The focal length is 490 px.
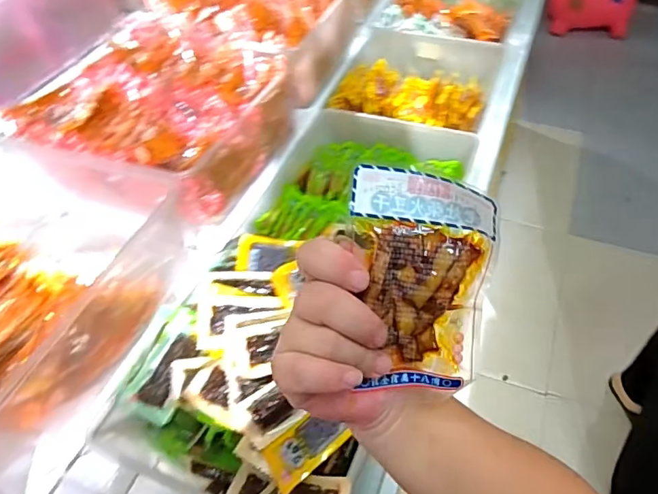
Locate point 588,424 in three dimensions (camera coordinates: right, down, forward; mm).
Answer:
(713, 485, 1266)

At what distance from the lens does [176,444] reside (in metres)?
0.663

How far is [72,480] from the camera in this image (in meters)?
0.591

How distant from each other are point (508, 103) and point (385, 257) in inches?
36.11

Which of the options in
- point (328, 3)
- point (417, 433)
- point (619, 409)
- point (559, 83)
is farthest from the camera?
point (559, 83)

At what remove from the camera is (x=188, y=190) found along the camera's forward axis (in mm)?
705

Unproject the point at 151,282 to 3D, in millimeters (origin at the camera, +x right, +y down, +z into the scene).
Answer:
(-216, 42, 674)

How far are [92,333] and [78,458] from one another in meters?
0.128

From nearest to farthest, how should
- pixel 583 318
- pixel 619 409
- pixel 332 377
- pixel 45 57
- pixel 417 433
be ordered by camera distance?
pixel 332 377 → pixel 417 433 → pixel 45 57 → pixel 619 409 → pixel 583 318

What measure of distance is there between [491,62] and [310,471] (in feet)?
2.759

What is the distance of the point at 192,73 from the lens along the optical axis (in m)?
0.755

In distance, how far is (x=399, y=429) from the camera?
289 mm

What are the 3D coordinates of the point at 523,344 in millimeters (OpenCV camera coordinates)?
(598, 297, 1431)

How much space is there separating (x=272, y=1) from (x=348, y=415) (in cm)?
82.1

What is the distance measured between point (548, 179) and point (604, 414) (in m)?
0.898

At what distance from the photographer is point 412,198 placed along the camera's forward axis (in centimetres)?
24.4

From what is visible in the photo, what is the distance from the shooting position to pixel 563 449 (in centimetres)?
125.1

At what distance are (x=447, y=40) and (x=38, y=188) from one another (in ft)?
2.545

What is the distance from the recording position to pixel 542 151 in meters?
1.797

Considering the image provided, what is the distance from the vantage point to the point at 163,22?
2.812ft

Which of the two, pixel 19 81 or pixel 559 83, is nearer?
pixel 19 81

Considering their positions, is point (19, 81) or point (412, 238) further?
point (19, 81)
